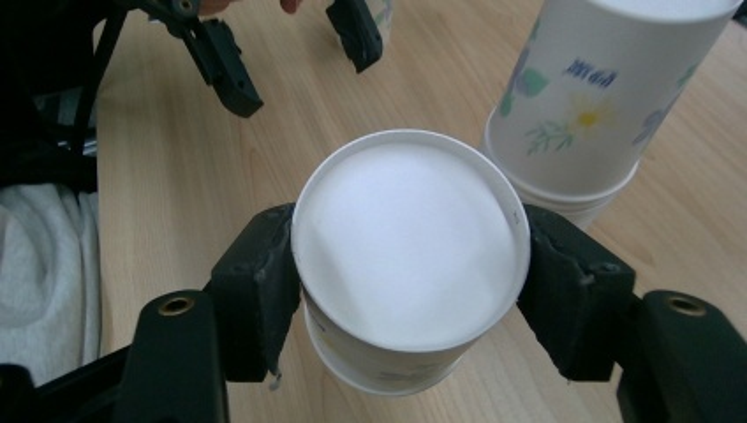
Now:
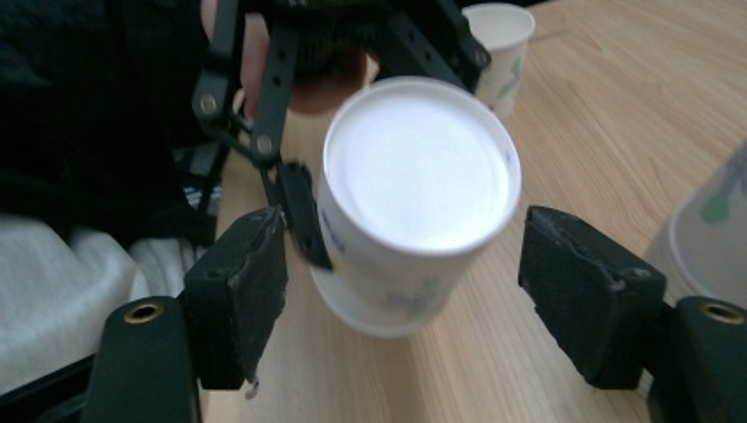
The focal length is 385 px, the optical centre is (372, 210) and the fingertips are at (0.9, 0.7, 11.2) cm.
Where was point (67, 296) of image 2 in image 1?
out of view
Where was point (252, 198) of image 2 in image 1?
[137, 128]
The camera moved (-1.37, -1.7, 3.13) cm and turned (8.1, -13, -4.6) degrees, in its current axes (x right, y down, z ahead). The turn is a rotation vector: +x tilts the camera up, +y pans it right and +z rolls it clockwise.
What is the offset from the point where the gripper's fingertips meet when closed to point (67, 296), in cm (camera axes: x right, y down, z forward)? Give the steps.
Match in image 1: out of view, so can't triangulate
Estimated depth ≈ 23.7 cm
Right of the camera ≈ -19.0 cm
Down from the camera ≈ 5.4 cm
Offset = (right, down, depth) - fingertips = (-19.0, 5.4, 23.7) - (0.9, 0.7, 11.2) = (-19.9, 4.7, 12.5) cm
Would closing now pinch that exact spot? no
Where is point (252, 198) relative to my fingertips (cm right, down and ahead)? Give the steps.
Match in image 1: (137, 128)
Lens distortion: small, but there's too little parallax to triangulate reliably
Estimated depth ≈ 35.0 cm
Right of the camera = (x - centre x) × depth / focal length = (252 - 372) × 35.0 / 385 = -10.9 cm
Down from the camera = (y - centre y) × depth / focal length = (198 - 210) × 35.0 / 385 = -1.1 cm
Offset = (right, down, depth) - fingertips = (-10.9, -1.1, 35.0) - (0.9, 0.7, 11.2) = (-11.8, -1.8, 23.8) cm
Would closing now pinch that exact spot? no
